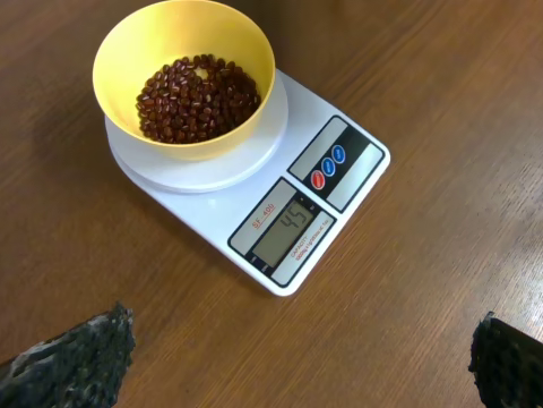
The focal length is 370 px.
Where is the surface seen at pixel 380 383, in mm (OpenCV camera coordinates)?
(80, 132, 261)

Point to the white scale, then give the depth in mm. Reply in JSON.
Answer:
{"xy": [310, 111], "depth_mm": 311}

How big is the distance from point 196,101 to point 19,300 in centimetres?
19.9

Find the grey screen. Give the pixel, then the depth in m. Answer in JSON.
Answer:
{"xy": [289, 223], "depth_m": 0.284}

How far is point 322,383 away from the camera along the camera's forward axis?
0.863 ft

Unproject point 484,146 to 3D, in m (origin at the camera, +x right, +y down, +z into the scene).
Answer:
(0.197, -0.053, 0.321)

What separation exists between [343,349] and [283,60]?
0.872ft

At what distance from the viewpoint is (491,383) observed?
86mm

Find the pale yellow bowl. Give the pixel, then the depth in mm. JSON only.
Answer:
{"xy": [128, 51], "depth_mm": 276}

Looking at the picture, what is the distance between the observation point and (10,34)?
0.38 metres

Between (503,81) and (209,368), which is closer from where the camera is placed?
(209,368)

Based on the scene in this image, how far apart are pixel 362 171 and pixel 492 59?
200mm

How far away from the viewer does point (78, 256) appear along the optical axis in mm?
301

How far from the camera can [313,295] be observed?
0.931 ft

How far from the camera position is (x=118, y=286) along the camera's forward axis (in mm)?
292

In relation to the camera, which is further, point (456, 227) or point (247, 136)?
point (456, 227)

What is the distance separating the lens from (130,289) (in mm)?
291

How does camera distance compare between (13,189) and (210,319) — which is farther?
(13,189)

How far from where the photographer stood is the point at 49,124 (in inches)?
13.45

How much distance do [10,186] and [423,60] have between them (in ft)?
1.28
